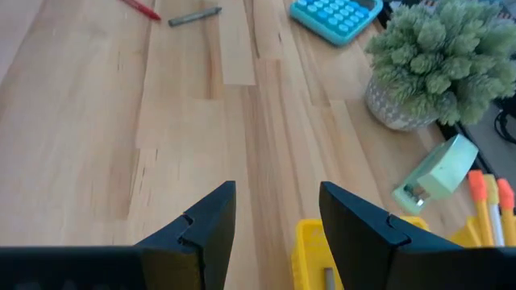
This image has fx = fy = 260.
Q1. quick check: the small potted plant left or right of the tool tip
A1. Right.

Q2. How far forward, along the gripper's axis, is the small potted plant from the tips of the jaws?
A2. Approx. 172 mm.

